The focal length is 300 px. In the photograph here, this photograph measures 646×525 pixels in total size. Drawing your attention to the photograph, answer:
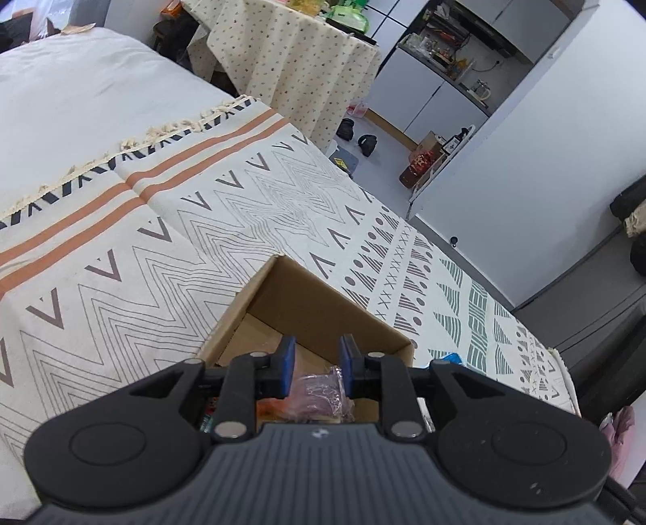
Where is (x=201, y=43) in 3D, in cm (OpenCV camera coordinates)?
(-41.8, -80.2, 78.2)

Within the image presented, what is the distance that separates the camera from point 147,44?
34.77 inches

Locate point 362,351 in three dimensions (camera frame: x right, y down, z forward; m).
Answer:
(0.042, 0.079, 0.282)

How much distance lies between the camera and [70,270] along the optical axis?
0.743 feet

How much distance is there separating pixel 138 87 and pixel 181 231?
41.3 cm

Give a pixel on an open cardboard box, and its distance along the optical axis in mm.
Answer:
(323, 307), 266 mm

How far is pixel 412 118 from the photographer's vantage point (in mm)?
2261

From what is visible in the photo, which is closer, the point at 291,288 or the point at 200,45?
the point at 291,288

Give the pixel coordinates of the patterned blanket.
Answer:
(202,257)

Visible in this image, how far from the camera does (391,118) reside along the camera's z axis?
2339mm

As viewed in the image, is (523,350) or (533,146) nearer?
(523,350)

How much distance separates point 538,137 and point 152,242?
1.572 m

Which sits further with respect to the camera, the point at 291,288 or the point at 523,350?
the point at 523,350

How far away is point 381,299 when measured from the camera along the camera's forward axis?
0.439 meters

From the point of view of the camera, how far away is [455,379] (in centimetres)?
8.5

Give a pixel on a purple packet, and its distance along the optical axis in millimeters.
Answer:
[318, 389], 223 millimeters

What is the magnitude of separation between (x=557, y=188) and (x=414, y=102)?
1.499 meters

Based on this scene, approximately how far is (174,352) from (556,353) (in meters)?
0.979

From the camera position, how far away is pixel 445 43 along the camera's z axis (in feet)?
6.608

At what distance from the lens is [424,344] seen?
1.369 feet
